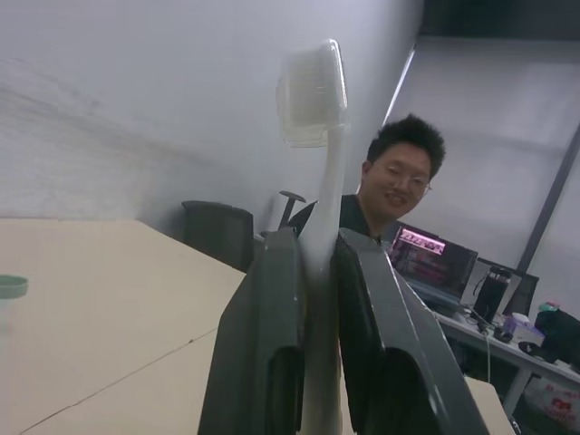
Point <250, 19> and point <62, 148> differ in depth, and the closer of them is point <62, 148>.
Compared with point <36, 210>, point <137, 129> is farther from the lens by 152 mm.
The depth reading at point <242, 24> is 872 mm.
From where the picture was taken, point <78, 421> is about 229 mm away.
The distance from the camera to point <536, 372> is 1017 mm.
